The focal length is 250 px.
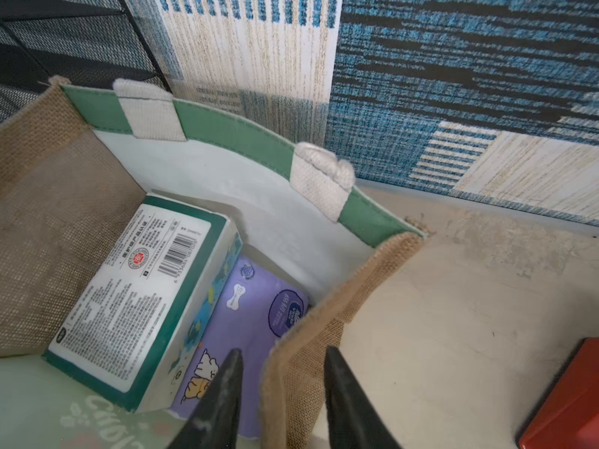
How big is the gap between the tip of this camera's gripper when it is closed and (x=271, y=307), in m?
0.164

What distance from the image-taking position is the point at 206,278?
200 millimetres

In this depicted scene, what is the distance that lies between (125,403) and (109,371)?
0.023 meters

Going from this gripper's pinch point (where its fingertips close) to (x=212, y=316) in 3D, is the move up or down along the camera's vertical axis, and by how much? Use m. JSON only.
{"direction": "down", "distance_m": 0.028}

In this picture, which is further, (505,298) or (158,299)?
(505,298)

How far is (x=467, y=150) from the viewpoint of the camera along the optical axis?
1.157 feet

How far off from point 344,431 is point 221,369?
0.040m

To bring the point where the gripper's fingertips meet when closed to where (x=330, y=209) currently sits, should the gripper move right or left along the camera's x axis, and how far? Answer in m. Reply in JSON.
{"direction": "right", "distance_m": 0.023}

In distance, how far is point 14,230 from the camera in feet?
0.512

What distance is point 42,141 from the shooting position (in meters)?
0.157

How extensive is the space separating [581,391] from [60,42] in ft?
2.450

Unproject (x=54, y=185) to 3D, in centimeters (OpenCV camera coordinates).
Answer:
(-17.7, -2.6, 17.0)

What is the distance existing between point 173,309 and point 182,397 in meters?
0.075

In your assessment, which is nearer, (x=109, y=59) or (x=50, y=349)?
(x=50, y=349)

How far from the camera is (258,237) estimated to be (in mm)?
240

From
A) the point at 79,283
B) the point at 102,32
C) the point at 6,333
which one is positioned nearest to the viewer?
the point at 6,333

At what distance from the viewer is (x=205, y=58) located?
1.068 feet

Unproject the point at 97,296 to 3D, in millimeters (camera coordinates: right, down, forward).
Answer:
(-156, 52, 186)

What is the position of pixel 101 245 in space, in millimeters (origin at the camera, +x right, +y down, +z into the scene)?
(-176, 17, 213)

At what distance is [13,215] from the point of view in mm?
154

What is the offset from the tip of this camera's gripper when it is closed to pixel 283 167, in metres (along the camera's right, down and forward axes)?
(-0.004, -0.082, 0.057)

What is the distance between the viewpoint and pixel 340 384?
0.252 ft

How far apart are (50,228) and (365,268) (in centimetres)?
22.2

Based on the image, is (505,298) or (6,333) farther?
(505,298)

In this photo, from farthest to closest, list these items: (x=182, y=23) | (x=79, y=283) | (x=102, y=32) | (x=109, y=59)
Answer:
(x=109, y=59) → (x=102, y=32) → (x=182, y=23) → (x=79, y=283)

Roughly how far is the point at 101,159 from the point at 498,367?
450 mm

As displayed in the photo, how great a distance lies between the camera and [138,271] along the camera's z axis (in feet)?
0.629
